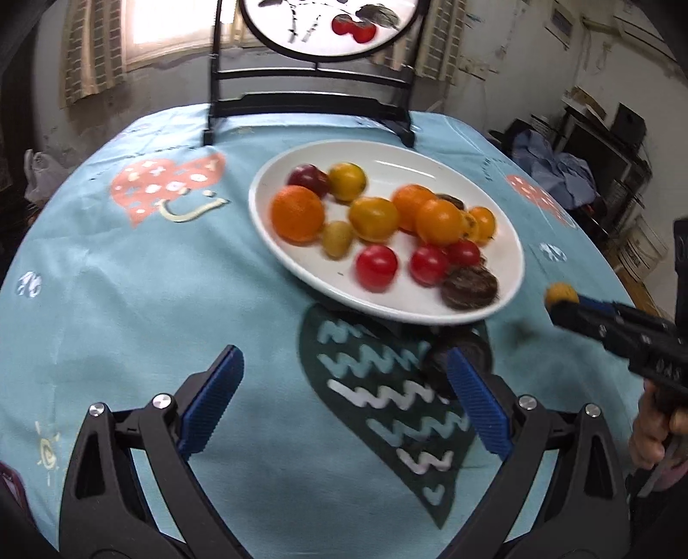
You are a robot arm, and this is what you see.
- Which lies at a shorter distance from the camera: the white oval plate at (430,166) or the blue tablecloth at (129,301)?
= blue tablecloth
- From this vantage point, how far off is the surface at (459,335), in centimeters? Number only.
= 14.9
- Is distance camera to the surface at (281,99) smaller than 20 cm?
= No.
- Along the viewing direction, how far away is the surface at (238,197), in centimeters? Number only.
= 24.2
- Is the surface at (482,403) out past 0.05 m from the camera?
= Yes.
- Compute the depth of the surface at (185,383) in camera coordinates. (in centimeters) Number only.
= 7.6
